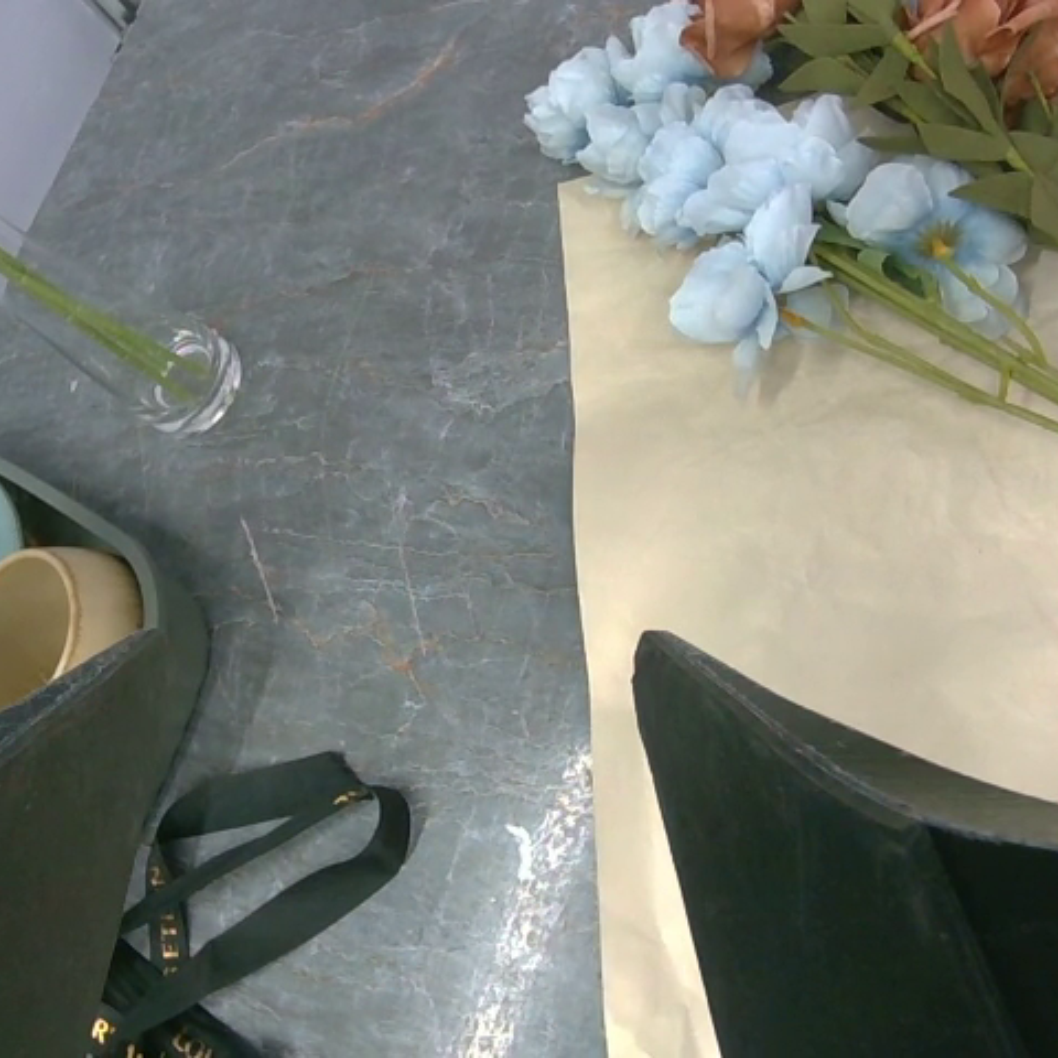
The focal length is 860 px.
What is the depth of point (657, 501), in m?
0.36
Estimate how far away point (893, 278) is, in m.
0.32
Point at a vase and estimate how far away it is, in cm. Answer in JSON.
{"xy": [164, 364], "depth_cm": 49.3}
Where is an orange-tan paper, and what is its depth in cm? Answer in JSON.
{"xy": [893, 552], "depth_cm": 31.4}
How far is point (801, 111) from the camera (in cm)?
31.7
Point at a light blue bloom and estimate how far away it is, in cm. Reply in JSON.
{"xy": [904, 210], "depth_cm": 30.8}
